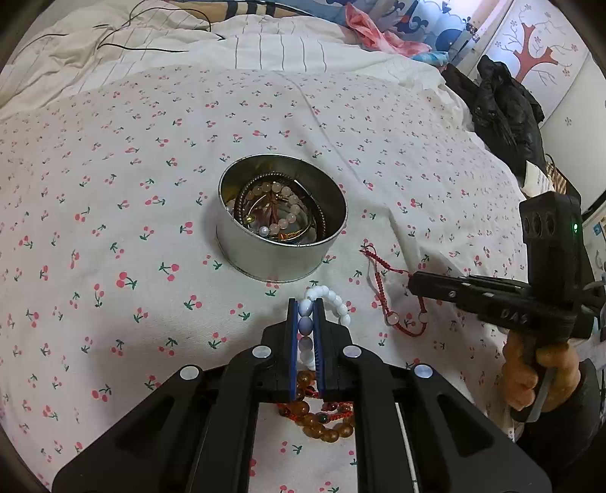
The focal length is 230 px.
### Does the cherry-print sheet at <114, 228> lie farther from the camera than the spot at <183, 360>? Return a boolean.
True

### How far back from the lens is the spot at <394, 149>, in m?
It's about 0.320 metres away.

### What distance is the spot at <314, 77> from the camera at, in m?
Around 0.374 metres.

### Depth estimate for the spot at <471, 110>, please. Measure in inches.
It's about 22.9 inches away.

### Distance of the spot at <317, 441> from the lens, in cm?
Its depth is about 12.2 centimetres.

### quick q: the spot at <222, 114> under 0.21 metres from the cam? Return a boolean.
False

